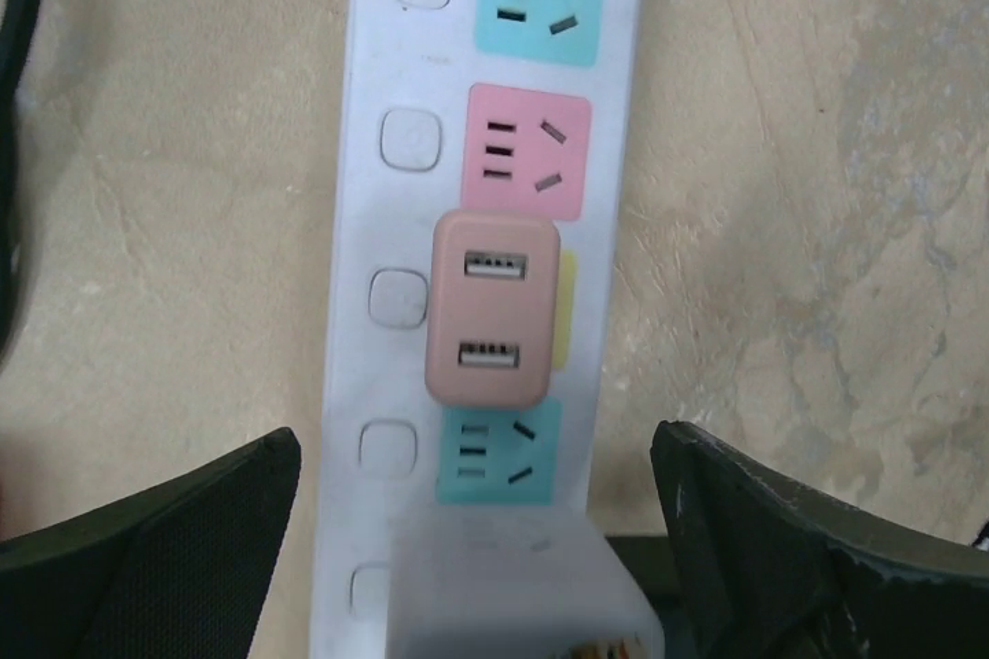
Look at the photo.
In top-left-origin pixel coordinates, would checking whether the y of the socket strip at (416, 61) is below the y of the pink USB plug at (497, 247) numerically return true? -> yes
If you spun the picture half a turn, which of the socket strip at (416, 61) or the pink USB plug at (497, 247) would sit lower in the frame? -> the socket strip
